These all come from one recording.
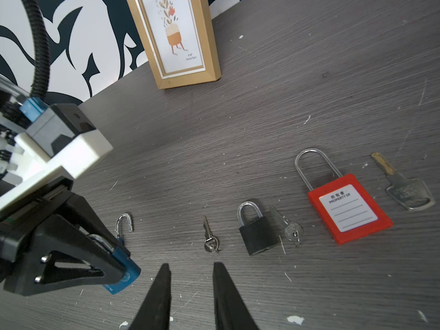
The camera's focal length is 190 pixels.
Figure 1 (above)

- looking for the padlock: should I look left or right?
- right
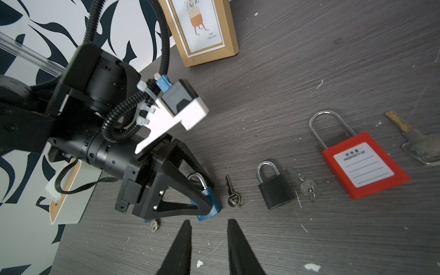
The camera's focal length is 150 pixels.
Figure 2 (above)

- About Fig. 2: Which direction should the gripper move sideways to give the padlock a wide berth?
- left
